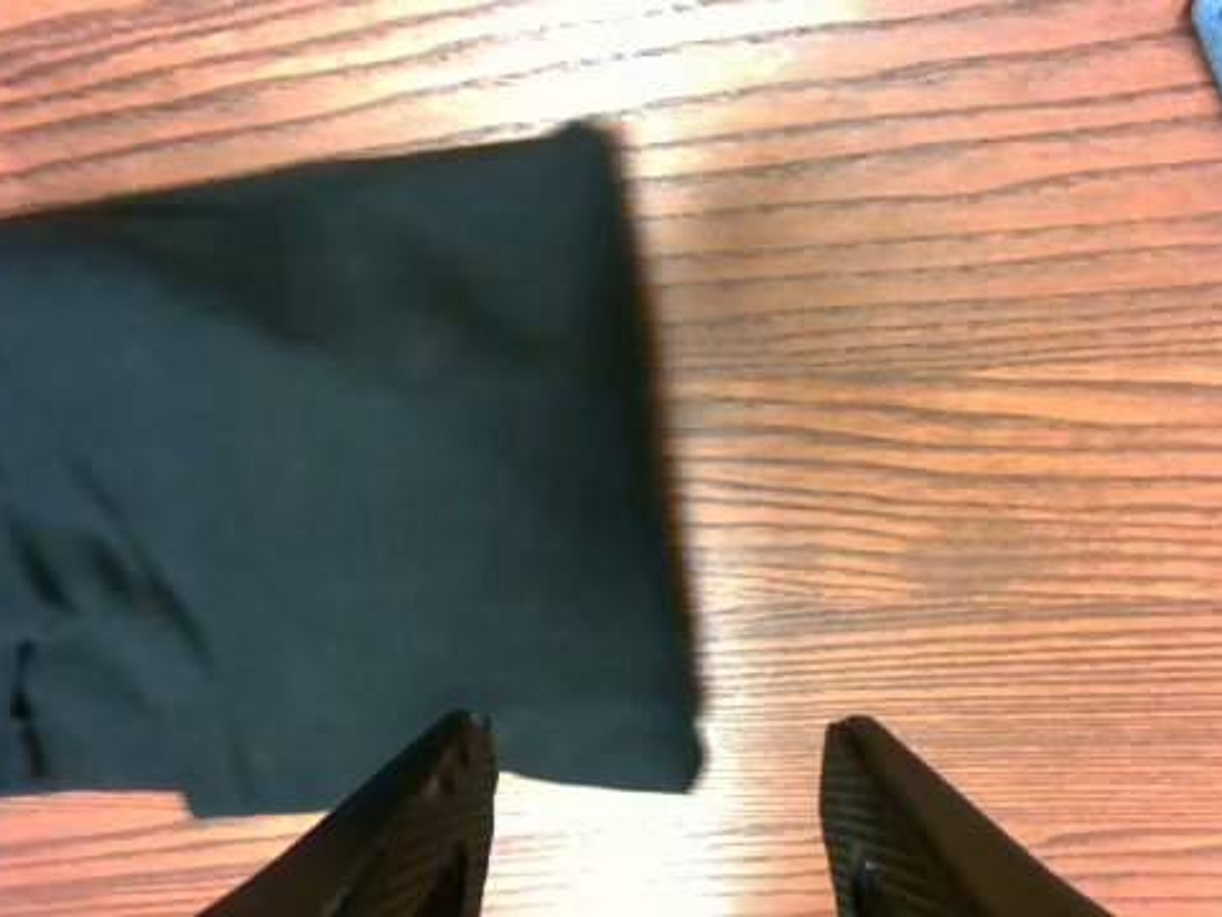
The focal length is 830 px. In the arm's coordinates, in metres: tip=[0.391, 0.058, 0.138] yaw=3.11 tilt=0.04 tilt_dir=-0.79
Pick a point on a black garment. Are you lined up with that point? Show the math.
Black garment: at (258, 523)
Going straight down, the gripper lands at: (674, 378)
Error right in the picture: about -0.128 m
Error up in the picture: about -0.049 m
Picture right, in the arm's axes = (cos(yaw), sin(yaw)) = (cos(3.11), sin(3.11)) = (-1.000, 0.032)
Picture up, in the arm's axes = (-sin(yaw), cos(yaw)) = (-0.032, -1.000)
Move = error right * picture right + error up * picture up = -0.128 * (-1.000, 0.032) + (-0.049) * (-0.032, -1.000) = (0.130, 0.045) m
New position = tip + move = (0.391, 0.058) + (0.130, 0.045) = (0.521, 0.103) m
Distance to move = sqrt(0.130^2 + 0.045^2) = 0.138 m
Lined up (within 0.02 m)? 0.138 >= 0.02, so no
